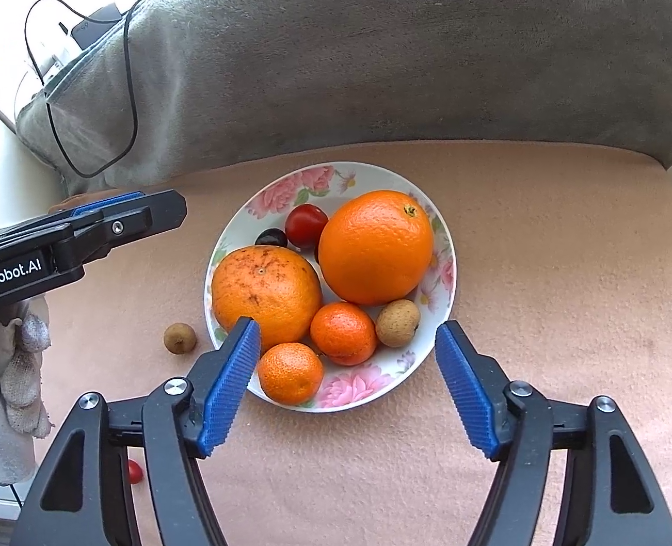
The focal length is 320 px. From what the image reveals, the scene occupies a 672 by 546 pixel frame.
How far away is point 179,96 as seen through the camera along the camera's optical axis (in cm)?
18.6

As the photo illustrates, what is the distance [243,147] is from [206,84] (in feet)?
0.239

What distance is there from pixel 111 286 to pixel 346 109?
0.301 metres

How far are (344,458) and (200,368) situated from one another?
0.418 ft

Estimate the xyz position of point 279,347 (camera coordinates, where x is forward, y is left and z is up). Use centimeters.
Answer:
(16.5, 3.0, -4.0)

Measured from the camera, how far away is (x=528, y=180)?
0.648ft

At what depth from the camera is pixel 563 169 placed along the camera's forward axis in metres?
0.191

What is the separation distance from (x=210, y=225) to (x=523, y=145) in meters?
0.277

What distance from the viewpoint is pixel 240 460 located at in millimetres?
188

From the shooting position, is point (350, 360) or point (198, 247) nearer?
point (350, 360)

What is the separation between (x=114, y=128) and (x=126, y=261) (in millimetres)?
143

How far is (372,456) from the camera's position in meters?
0.169

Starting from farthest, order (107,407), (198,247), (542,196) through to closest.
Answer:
(198,247) → (542,196) → (107,407)

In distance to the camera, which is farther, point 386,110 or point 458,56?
point 386,110

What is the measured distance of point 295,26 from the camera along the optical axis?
13.8 cm

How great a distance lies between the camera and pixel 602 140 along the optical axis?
0.566ft

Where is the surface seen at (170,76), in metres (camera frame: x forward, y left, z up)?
(0.178, 0.125, 0.141)

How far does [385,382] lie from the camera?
0.527 feet

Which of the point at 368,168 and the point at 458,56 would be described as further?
the point at 368,168

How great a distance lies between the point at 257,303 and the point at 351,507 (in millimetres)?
139

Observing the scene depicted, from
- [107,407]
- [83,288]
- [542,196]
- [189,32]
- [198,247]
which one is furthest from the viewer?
[83,288]

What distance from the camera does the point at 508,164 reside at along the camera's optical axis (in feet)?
0.675

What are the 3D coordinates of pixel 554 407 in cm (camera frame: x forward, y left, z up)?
(6.6, -5.8, -3.8)
